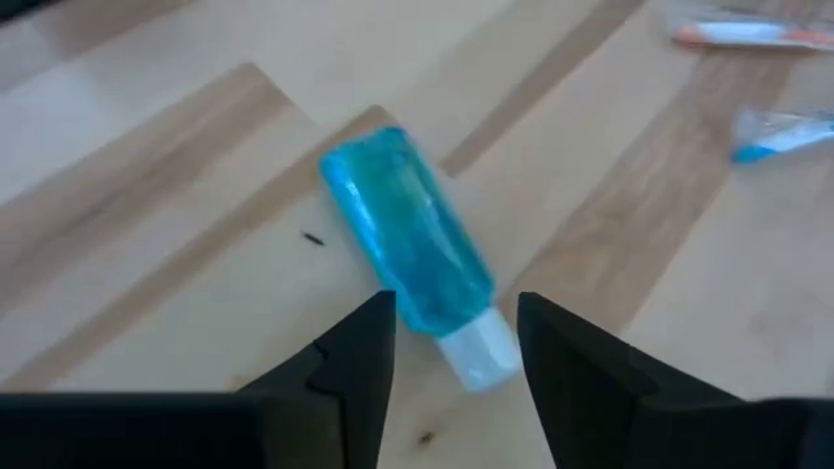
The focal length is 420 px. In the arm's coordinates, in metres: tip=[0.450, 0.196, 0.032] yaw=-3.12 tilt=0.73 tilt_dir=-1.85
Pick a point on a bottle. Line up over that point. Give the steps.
Bottle: at (415, 242)
Where the gripper would land: (429, 319)
Error right in the picture ≈ -0.005 m
Error up in the picture ≈ 0.024 m
Picture right, in the arm's axes = (cos(yaw), sin(yaw)) = (cos(-3.12), sin(-3.12)) = (-1.000, -0.022)
Picture up, in the arm's axes = (-sin(yaw), cos(yaw)) = (0.022, -1.000)
Move = error right × picture right + error up × picture up = -0.005 × (-1.000, -0.022) + 0.024 × (0.022, -1.000) = (0.006, -0.024) m
New position = tip + move = (0.450, 0.196) + (0.006, -0.024) = (0.456, 0.172) m
Distance to move = √(0.006² + (-0.024)²) = 0.025 m
Lined up to begin with (within 0.02 m)? 0.025 ≥ 0.02, so no
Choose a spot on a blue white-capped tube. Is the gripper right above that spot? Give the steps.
Blue white-capped tube: at (772, 132)
Where the gripper would land: (429, 319)
Error right in the picture ≈ 0.185 m
Error up in the picture ≈ 0.102 m
Picture right, in the arm's axes = (cos(yaw), sin(yaw)) = (cos(-3.12), sin(-3.12)) = (-1.000, -0.022)
Picture up, in the arm's axes = (-sin(yaw), cos(yaw)) = (0.022, -1.000)
Move = error right × picture right + error up × picture up = 0.185 × (-1.000, -0.022) + 0.102 × (0.022, -1.000) = (-0.183, -0.106) m
New position = tip + move = (0.450, 0.196) + (-0.183, -0.106) = (0.267, 0.090) m
Distance to move = √((-0.183)² + (-0.106)²) = 0.211 m
Lined up (within 0.02 m)? 0.211 ≥ 0.02, so no
